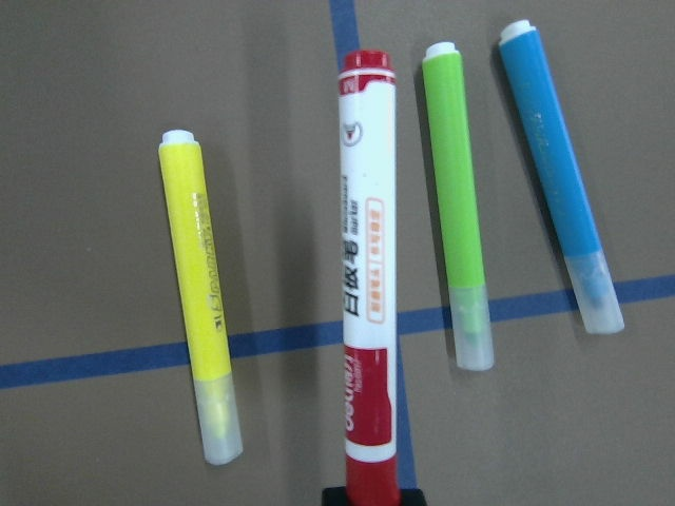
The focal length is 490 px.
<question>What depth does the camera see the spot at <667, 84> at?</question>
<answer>20.9 centimeters.</answer>
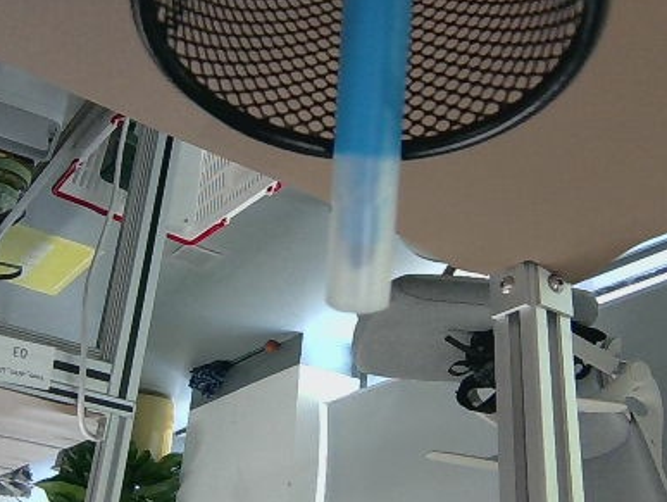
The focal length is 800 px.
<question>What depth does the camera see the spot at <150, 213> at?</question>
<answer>105.3 centimeters.</answer>
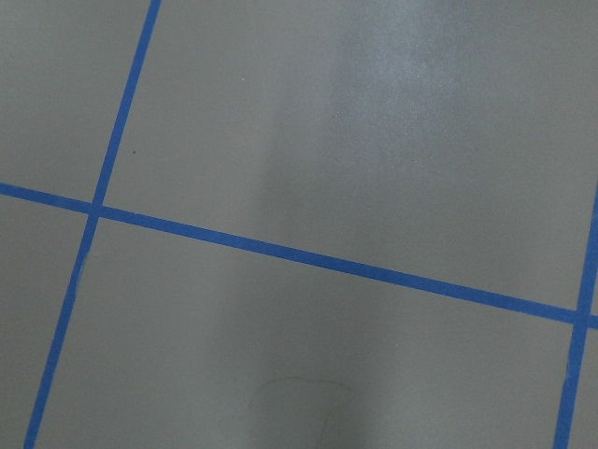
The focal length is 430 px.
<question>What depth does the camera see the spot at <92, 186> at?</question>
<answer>38.1 centimeters.</answer>
